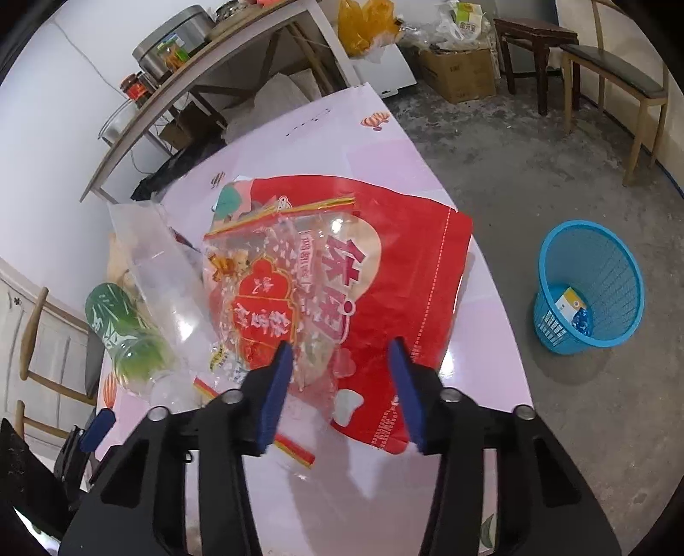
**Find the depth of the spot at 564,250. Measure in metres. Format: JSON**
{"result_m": 0.403}

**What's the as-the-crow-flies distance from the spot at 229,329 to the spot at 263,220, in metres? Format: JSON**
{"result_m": 0.084}

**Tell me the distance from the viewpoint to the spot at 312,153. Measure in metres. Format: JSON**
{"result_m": 0.301}

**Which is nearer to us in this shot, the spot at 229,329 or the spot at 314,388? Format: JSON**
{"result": "spot at 314,388"}

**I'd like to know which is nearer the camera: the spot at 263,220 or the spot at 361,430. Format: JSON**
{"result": "spot at 361,430"}

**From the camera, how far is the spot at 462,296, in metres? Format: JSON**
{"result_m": 0.147}

